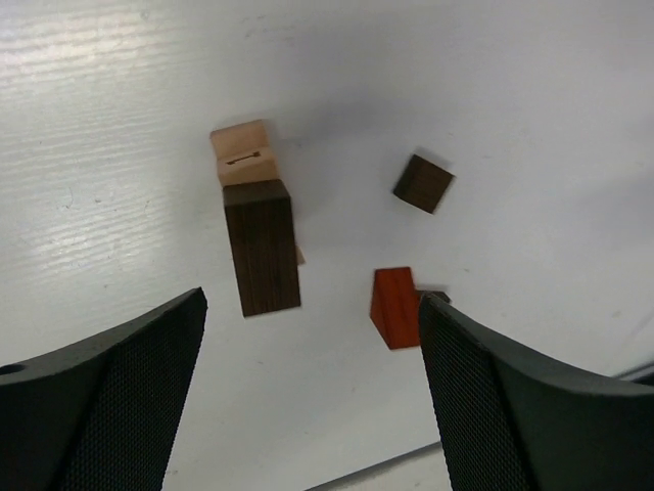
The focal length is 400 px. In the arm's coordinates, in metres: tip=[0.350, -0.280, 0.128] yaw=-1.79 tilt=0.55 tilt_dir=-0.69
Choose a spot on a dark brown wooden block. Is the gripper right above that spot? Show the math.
Dark brown wooden block: at (258, 207)
Going straight down, the gripper lands at: (289, 252)
Error right in the picture ~ -0.014 m
Error up in the picture ~ 0.022 m
Picture right, in the arm's axes = (cos(yaw), sin(yaw)) = (cos(-1.79), sin(-1.79)) = (-0.217, -0.976)
Picture up, in the arm's axes = (-sin(yaw), cos(yaw)) = (0.976, -0.217)
Move = error right * picture right + error up * picture up = -0.014 * (-0.217, -0.976) + 0.022 * (0.976, -0.217) = (0.025, 0.009) m
New position = tip + move = (0.350, -0.280) + (0.025, 0.009) = (0.375, -0.271) m
Length of the move = sqrt(0.025**2 + 0.009**2) = 0.027 m
Lined up (within 0.02 m)? 0.027 >= 0.02, so no
